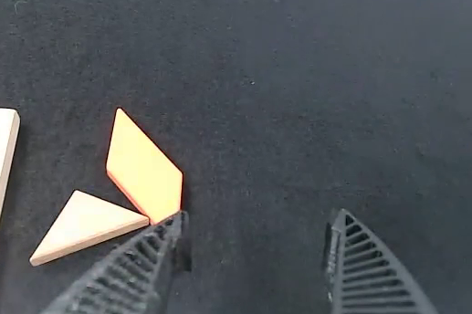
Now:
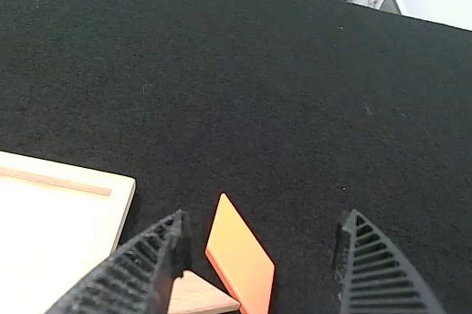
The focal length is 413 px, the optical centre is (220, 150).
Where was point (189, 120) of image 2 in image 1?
[74, 35]
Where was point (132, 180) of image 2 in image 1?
[13, 111]
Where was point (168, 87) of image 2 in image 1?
[45, 1]
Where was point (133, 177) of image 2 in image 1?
[15, 108]
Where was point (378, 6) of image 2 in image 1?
out of view
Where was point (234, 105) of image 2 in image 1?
[125, 11]
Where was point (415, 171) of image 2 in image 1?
[326, 53]
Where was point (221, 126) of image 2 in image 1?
[112, 37]
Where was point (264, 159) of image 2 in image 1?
[164, 66]
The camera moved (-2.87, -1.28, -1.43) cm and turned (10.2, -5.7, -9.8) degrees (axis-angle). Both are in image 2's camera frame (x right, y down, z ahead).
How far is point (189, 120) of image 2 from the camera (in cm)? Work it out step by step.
In image 1: (74, 35)
Lens distortion: small
Corrected for the turn = (74, 35) rotated by (-10.2, 5.7, 9.8) degrees = (137, 95)
Shift in x = 137 − 189 = -52 px
Pixels from centre = 137 − 220 = -83 px
Depth = (focal length × move right − pixels from centre × move ahead) / shift = (413 × (-2.87) − (-83) × (-1.43)) / (-52) = (-1185.31 − 118.69) / (-52) = -1304 / (-52) = 25.1 cm
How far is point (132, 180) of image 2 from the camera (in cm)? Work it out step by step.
In image 1: (13, 111)
Lens distortion: small
Corrected for the turn = (13, 111) rotated by (-10.2, 5.7, 9.8) degrees = (66, 155)
Shift in x = 66 − 132 = -66 px
Pixels from centre = 66 − 220 = -154 px
Depth = (focal length × move right − pixels from centre × move ahead) / shift = (413 × (-2.87) − (-154) × (-1.43)) / (-66) = (-1185.31 − 220.22) / (-66) = -1405.53 / (-66) = 21.3 cm
